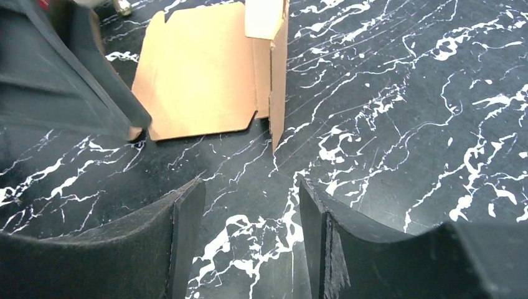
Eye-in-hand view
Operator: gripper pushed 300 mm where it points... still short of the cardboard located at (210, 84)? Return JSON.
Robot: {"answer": false}
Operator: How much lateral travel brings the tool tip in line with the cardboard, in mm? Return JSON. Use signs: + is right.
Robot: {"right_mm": -57}
